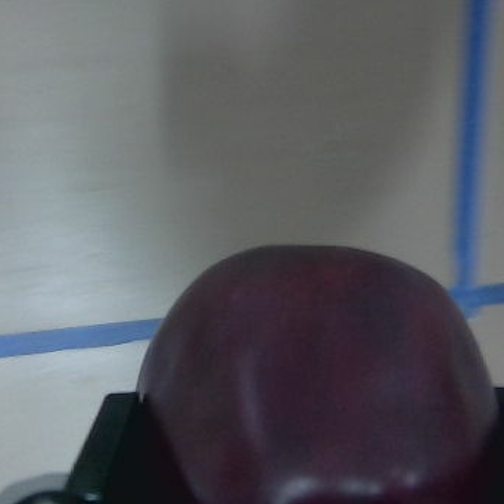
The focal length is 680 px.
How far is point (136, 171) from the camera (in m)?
0.264
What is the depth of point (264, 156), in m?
0.267
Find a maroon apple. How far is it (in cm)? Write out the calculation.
Position in the image: (314, 380)
Endpoints: (139, 383), (490, 383)
Size in pixels = 490 - 139 = 351 px
Real size ≈ 7.6 cm
Distance = focal length · real size / size in pixels = 680 · 7.6 / 351 = 14.7 cm
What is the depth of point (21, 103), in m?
0.252
